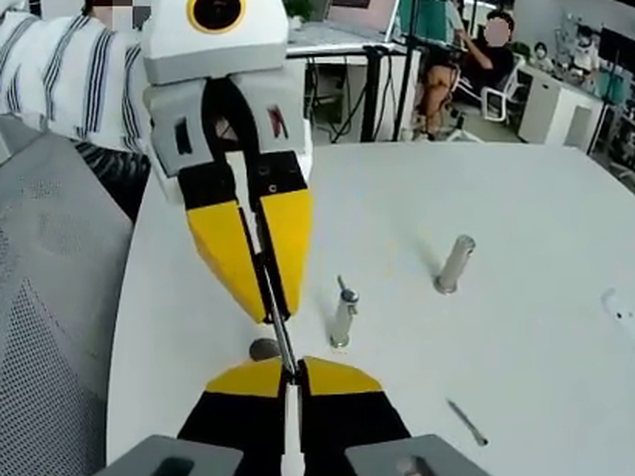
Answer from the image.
distance camera to pixel (493, 441) - 200 mm
extra camera distance pixel (396, 79) compared to pixel (540, 167) - 1210 mm
pixel (105, 164) vs pixel (255, 60) farther - Pixel (105, 164)
